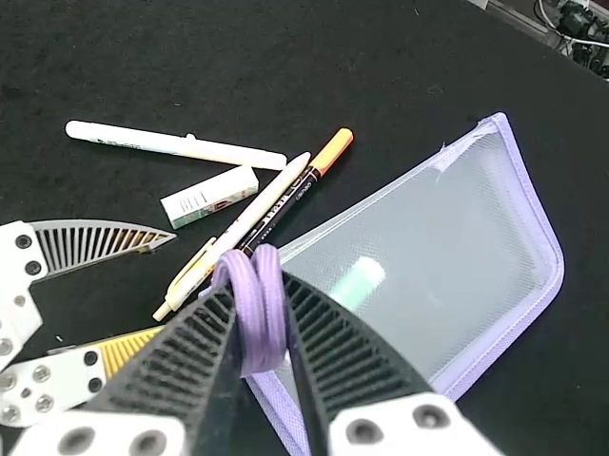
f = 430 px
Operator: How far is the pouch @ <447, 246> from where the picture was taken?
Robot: Around 28.6 centimetres
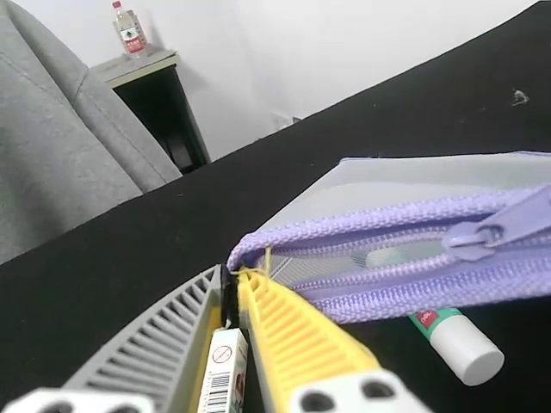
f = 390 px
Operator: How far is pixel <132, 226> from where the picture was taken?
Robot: Around 37.1 centimetres
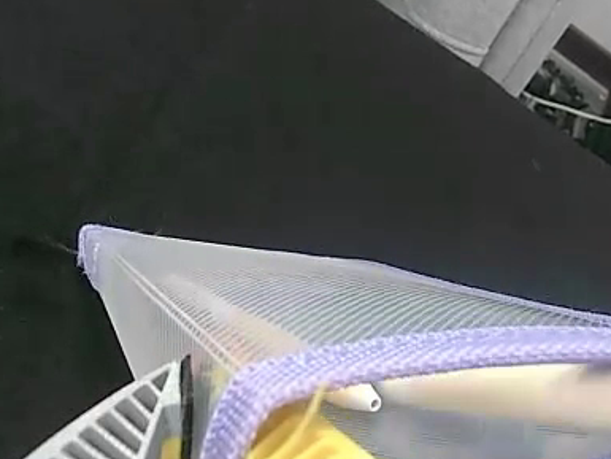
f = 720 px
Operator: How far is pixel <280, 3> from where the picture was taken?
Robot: Around 39.6 centimetres
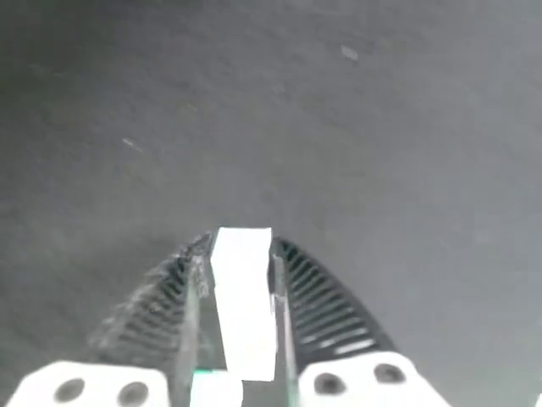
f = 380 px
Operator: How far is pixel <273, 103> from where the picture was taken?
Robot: Around 16.5 centimetres
